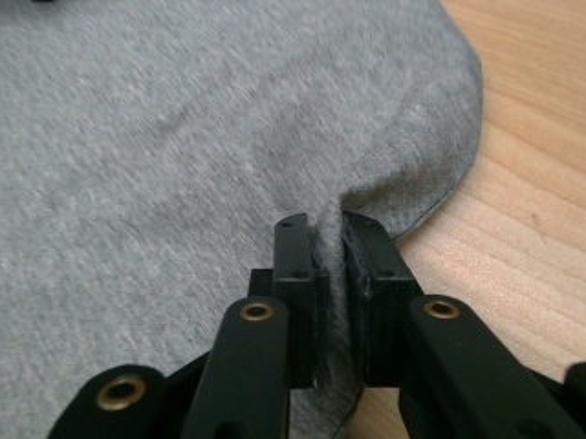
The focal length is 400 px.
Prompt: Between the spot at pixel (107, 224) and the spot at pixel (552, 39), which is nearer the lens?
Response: the spot at pixel (107, 224)

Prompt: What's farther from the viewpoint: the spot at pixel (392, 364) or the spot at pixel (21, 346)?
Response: the spot at pixel (21, 346)

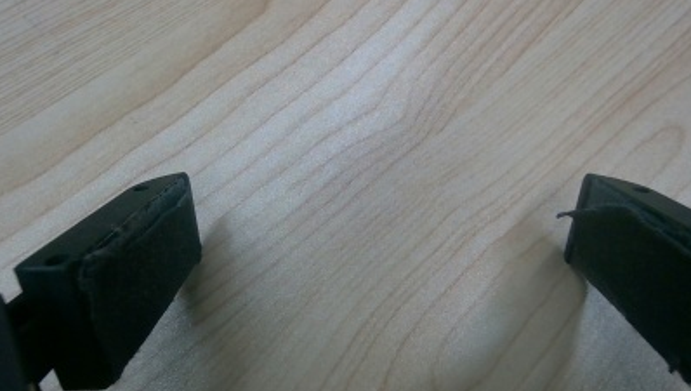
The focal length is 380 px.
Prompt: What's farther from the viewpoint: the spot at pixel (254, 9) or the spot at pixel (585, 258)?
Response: the spot at pixel (254, 9)

